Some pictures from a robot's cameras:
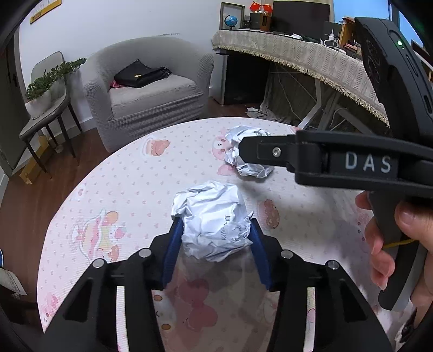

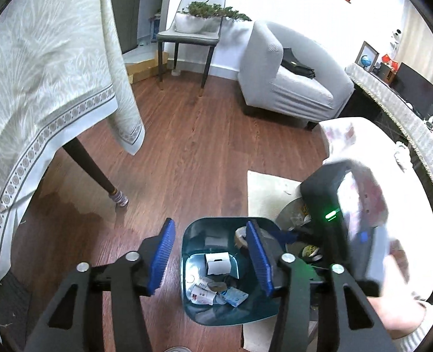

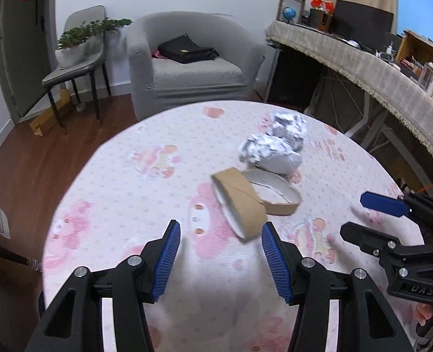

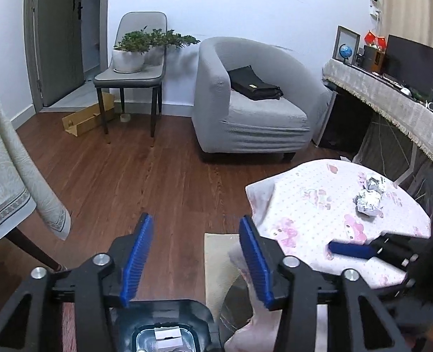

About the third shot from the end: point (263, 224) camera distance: 384 millimetres
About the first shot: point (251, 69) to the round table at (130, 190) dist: 1453 millimetres
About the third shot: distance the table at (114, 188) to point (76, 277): 121 millimetres
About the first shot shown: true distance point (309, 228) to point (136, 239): 153 millimetres
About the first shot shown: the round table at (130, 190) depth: 149 millimetres
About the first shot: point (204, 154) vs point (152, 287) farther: point (204, 154)
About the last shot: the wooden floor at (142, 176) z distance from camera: 1078 millimetres
